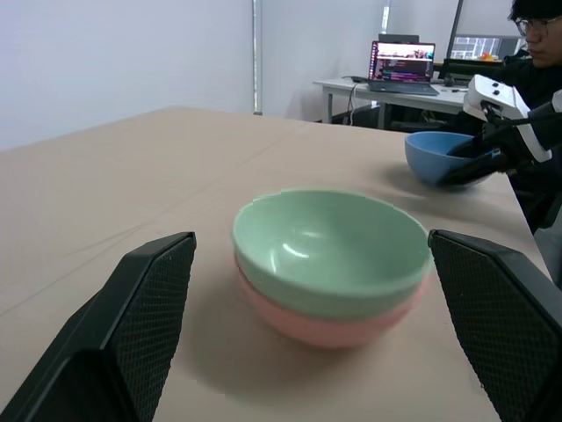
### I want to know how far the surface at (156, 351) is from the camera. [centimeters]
Depth: 7.3 cm.

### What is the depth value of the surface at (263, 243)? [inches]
It's roughly 11.2 in from the lens.

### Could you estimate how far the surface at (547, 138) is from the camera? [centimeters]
Around 37.1 cm.

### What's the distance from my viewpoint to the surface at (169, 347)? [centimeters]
It's about 8.1 cm away.

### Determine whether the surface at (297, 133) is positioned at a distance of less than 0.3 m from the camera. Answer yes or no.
No.

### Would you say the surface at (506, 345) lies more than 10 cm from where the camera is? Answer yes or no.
No.

